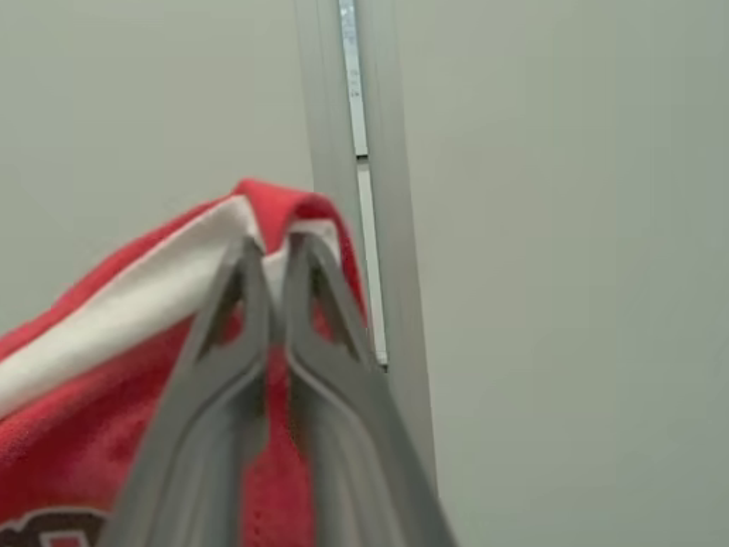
Prompt: Where along the depth axis is the spot at (390, 322), counting from the camera?
Response: approx. 604 mm

Prompt: Does the spot at (702, 457) appear closer to the camera than the spot at (238, 383) in this picture? True or false?
Response: false

Prompt: What's the z-distance of the spot at (24, 136) from the camera?
Response: approx. 602 mm

Prompt: Determine whether the spot at (420, 255) is located at a distance greater than 200 mm from the camera. True or false?
Response: true

Prompt: So how far is the spot at (238, 383) from the spot at (546, 6)?
Response: approx. 545 mm

Prompt: distance camera the spot at (281, 19)
Response: approx. 562 mm

